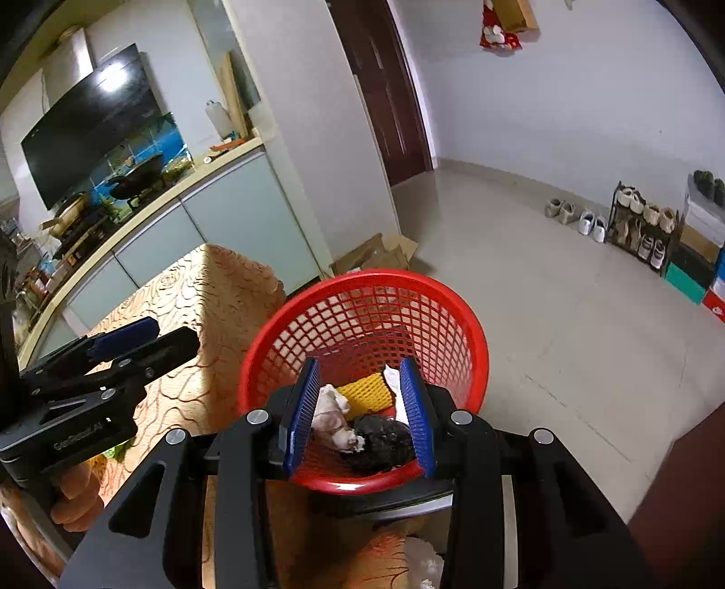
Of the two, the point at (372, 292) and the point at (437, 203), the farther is the point at (437, 203).
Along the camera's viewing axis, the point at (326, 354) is 12 inches out.
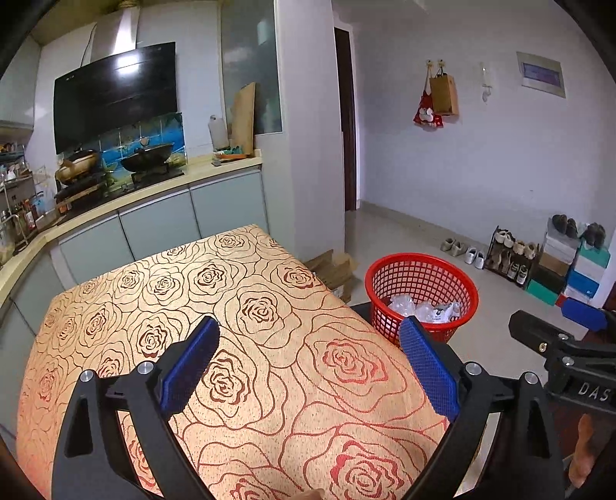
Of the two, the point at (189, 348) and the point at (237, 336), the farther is the point at (237, 336).
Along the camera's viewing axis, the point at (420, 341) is 3 inches out.
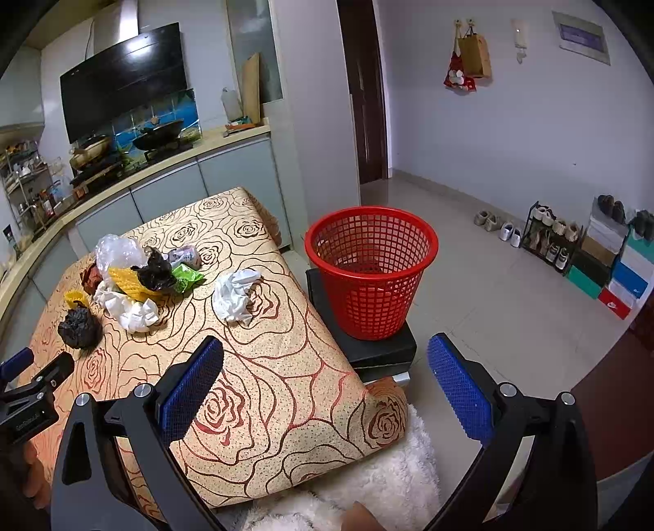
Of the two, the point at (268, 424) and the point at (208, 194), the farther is the point at (208, 194).
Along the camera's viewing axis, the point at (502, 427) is 2 inches out.
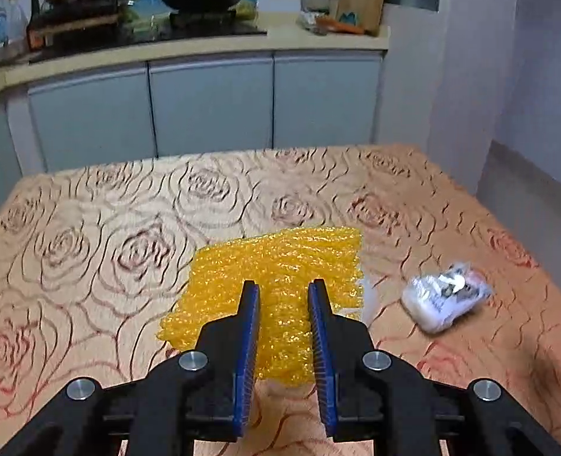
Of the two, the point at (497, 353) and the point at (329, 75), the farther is the point at (329, 75).
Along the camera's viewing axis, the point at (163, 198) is 17 inches out.
